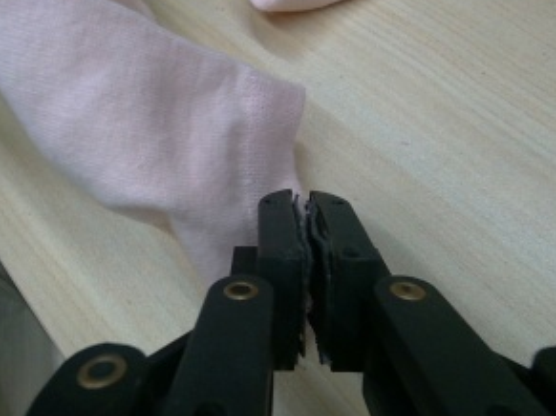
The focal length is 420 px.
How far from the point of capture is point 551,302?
0.11 meters

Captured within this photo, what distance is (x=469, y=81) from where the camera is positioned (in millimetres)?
128

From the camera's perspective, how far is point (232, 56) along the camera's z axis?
0.470 ft

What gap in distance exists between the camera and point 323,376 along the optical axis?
10.8cm

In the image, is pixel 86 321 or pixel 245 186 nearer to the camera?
pixel 245 186

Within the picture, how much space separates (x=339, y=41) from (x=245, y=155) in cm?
6.7

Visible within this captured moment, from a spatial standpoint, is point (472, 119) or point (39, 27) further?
point (472, 119)

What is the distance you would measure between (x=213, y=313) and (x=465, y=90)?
106 millimetres

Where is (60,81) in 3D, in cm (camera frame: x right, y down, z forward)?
(-5.2, -3.1, 9.7)

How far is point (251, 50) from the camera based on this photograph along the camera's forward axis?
143 millimetres

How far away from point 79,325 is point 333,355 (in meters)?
0.08

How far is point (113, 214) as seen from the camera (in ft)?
0.43

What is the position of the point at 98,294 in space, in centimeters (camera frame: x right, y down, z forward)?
(-5.4, 2.6, 12.3)

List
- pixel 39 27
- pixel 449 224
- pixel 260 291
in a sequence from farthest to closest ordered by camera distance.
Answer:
pixel 449 224 > pixel 39 27 > pixel 260 291

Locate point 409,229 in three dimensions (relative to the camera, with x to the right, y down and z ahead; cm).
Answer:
(3.6, 0.6, 11.6)

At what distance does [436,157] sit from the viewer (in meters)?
0.12

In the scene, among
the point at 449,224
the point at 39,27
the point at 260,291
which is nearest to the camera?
the point at 260,291

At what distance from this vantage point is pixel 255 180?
0.326 ft

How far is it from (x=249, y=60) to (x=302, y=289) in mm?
95

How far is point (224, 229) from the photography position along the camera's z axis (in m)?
0.10

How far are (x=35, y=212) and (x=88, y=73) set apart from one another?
0.06 metres

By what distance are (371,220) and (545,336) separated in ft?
0.17
